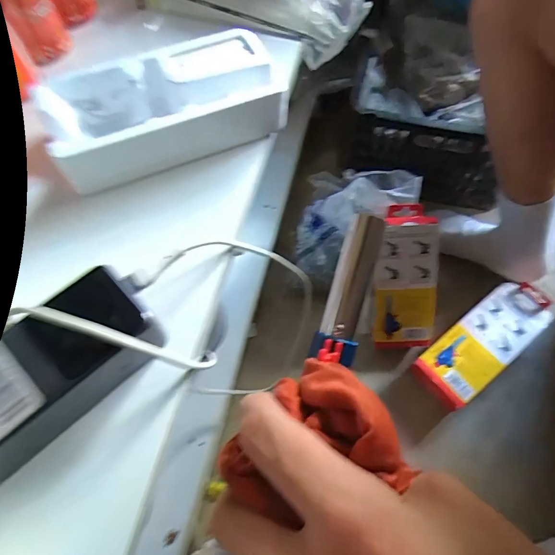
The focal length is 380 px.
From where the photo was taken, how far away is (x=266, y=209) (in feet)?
2.155

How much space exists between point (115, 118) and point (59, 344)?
8.33 inches

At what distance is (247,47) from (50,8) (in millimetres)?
190

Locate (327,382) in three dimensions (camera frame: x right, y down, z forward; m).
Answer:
(0.020, 0.043, 0.155)

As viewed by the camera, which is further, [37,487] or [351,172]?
[351,172]

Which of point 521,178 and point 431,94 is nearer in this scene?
point 521,178

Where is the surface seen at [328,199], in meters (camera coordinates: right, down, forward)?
(0.072, -0.111, 0.546)

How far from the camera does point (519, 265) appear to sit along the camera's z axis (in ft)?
2.038

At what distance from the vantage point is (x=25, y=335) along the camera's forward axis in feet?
0.700

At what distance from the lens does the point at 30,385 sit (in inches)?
7.96

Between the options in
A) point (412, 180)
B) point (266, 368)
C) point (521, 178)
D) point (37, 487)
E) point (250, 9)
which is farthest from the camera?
point (266, 368)

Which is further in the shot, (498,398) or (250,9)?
(498,398)

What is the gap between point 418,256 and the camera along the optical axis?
540 millimetres

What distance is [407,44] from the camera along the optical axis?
671 millimetres

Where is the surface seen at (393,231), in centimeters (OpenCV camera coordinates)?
(16.0, -6.3, 52.6)

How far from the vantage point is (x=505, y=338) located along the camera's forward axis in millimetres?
569

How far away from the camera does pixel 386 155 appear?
0.674 meters

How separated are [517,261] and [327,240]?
0.319m

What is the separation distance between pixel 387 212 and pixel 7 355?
47.5cm

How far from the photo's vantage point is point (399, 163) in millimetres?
686

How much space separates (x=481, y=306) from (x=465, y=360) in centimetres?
9.5

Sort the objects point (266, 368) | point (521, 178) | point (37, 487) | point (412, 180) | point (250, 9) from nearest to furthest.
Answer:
point (37, 487), point (250, 9), point (521, 178), point (412, 180), point (266, 368)

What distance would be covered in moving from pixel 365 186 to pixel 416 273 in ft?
0.478
